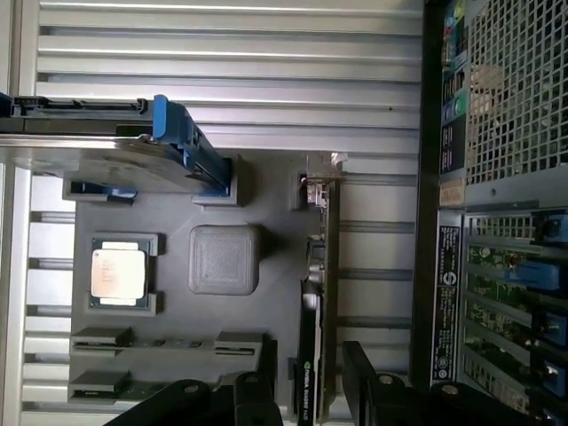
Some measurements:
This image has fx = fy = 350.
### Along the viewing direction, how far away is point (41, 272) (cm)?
29.5 centimetres

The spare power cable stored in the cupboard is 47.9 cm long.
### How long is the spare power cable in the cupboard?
The spare power cable is 47.9 cm long.

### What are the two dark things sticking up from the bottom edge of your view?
My gripper's fingers.

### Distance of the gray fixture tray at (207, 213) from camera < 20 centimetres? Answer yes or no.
no

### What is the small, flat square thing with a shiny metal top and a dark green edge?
It looks like a computer processor chip.

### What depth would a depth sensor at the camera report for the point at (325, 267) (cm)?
20.7 centimetres

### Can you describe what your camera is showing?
I see a grey fixture holding computer parts on a ribbed metal surface, with an open computer chassis on the right and black gripper fingers at the bottom.

